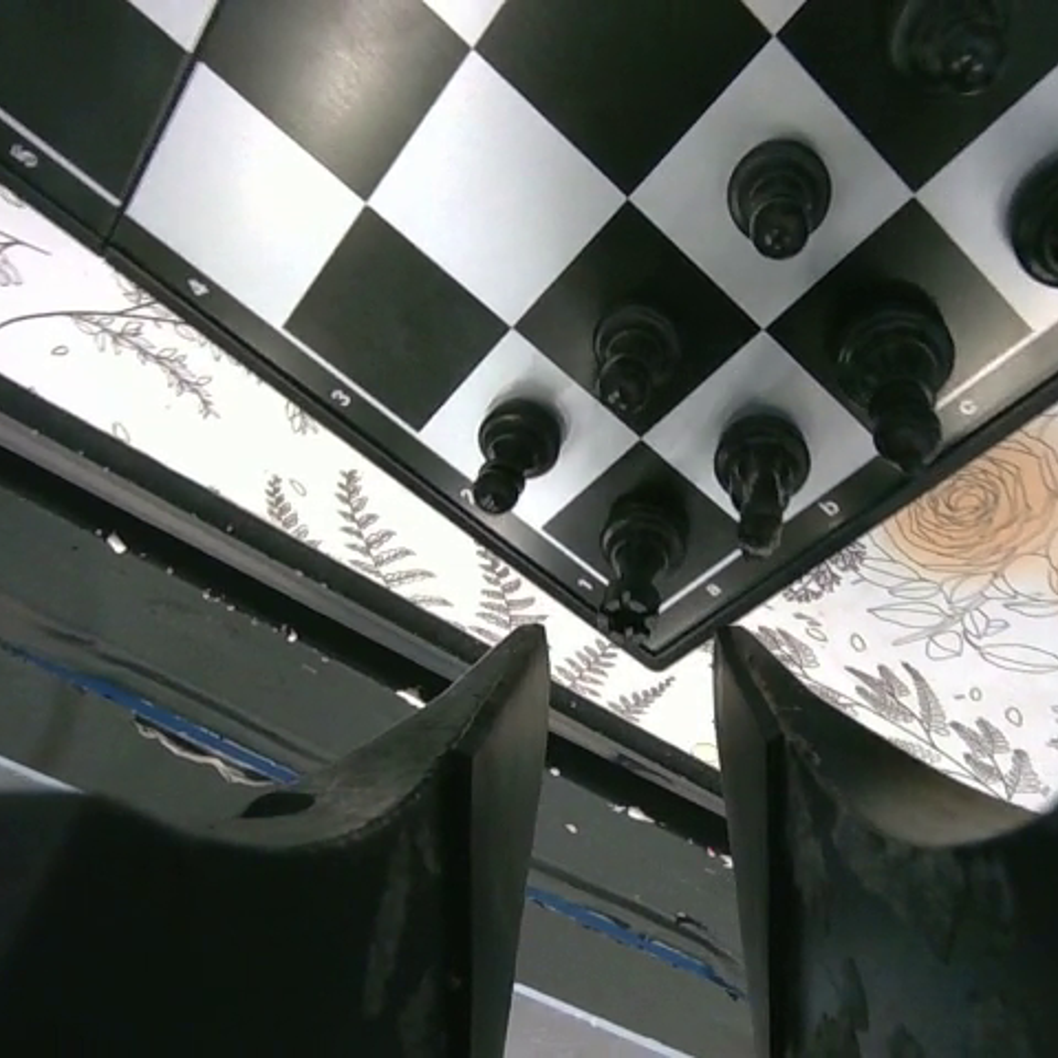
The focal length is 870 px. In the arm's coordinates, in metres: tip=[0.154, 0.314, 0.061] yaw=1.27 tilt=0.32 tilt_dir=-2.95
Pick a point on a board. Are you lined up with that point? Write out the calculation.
Board: at (338, 78)
Spot straight below the gripper: (642, 580)
Error right in the picture ≈ -0.048 m
Error up in the picture ≈ 0.085 m
Picture right, in the arm's axes = (cos(yaw), sin(yaw)) = (cos(1.27), sin(1.27)) = (0.296, 0.955)
Picture up, in the arm's axes = (-sin(yaw), cos(yaw)) = (-0.955, 0.296)
Move = error right · picture right + error up · picture up = -0.048 · (0.296, 0.955) + 0.085 · (-0.955, 0.296) = (-0.095, -0.021) m
Target = tip + move = (0.154, 0.314) + (-0.095, -0.021) = (0.059, 0.293) m
Distance to move = √((-0.095)² + (-0.021)²) = 0.097 m
Lined up (within 0.02 m)? 0.097 ≥ 0.02, so no
